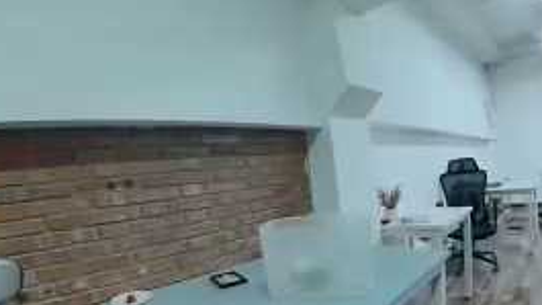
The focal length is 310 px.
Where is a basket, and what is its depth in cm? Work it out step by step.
Location: (320, 252)
Opposite edges: (263, 258), (373, 254)
Apparent span = sqrt((373 - 263)^2 + (258 - 254)^2) = 110 px
Actual span ≈ 33.4 cm
Depth = focal length * actual span / apparent span = 310 * 33.4 / 110 = 94.1 cm
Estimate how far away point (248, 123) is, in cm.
139.7
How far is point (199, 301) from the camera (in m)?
0.998
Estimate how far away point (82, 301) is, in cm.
98.3
